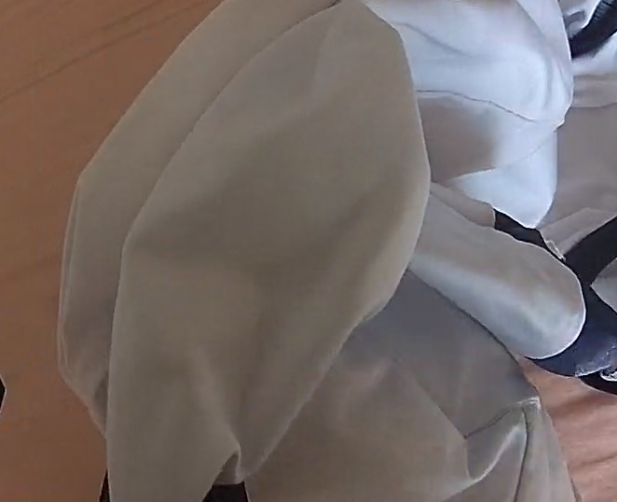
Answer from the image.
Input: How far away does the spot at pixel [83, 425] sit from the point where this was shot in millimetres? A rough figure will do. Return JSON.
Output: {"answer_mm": 231}
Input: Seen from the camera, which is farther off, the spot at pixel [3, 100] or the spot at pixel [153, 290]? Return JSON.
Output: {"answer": "spot at pixel [3, 100]"}
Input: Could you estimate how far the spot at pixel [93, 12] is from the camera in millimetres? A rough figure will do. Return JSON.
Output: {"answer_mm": 297}
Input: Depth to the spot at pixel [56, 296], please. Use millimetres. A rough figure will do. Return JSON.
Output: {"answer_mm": 251}
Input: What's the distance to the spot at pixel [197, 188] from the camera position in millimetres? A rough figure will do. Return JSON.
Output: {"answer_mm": 117}
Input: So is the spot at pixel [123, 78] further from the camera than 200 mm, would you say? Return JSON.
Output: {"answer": true}
